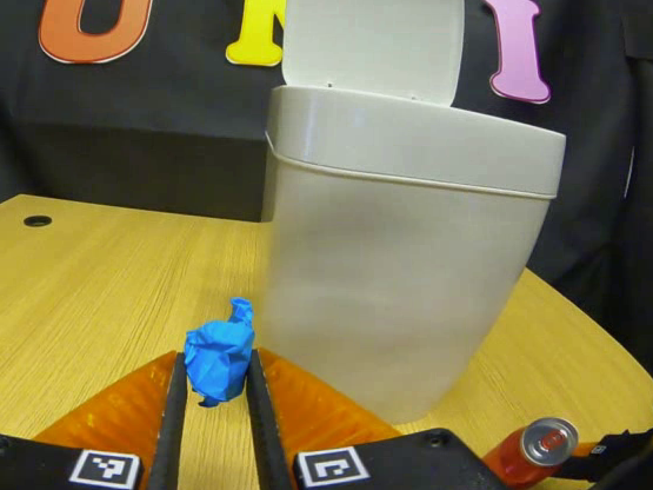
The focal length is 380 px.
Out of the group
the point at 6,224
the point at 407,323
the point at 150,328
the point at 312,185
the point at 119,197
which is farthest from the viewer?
the point at 119,197

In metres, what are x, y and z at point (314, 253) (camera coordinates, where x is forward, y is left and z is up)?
(0.201, 0.006, -0.005)

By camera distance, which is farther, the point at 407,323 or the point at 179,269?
the point at 179,269

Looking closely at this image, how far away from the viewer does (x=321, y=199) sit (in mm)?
182

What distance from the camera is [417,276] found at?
210 millimetres

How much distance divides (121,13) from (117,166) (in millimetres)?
359

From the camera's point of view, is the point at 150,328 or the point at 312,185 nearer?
the point at 312,185

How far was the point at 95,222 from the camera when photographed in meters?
0.553

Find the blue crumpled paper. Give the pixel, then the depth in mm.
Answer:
(222, 349), 138 mm

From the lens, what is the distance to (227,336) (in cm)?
14.3

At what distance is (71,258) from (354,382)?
41.4cm

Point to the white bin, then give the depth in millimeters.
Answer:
[400,242], 196 millimeters

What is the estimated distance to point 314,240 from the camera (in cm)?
19.6

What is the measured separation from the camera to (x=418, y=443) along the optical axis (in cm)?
8.2

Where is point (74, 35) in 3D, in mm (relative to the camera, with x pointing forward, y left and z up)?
(506, 471, 469)

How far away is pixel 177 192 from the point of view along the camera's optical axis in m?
0.663

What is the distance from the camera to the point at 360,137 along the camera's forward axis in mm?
167

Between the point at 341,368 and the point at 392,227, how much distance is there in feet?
0.398

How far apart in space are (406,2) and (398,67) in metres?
0.078

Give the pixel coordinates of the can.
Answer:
(534,450)
